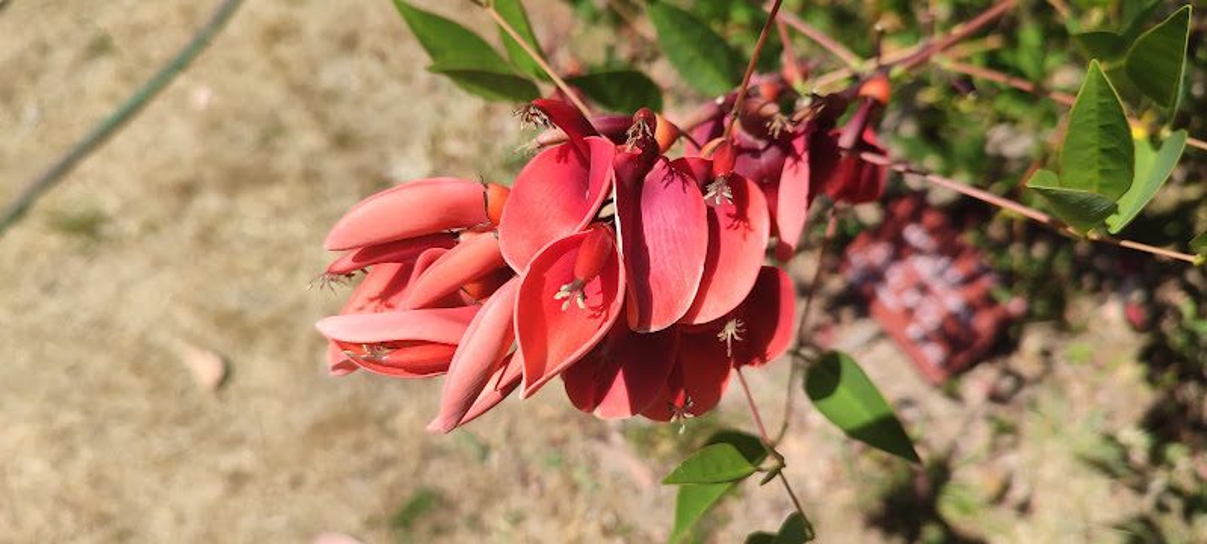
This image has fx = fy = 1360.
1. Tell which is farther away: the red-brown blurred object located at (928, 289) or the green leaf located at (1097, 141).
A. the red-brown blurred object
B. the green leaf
A
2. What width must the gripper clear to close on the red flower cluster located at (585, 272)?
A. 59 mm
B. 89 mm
B
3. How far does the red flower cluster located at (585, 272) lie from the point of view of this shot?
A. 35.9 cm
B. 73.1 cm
A
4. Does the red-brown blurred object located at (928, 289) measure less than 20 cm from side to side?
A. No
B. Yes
B
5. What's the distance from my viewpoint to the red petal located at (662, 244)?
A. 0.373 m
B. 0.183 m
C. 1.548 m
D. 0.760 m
A
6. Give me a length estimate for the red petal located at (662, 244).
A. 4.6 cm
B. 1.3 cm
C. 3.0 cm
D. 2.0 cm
A
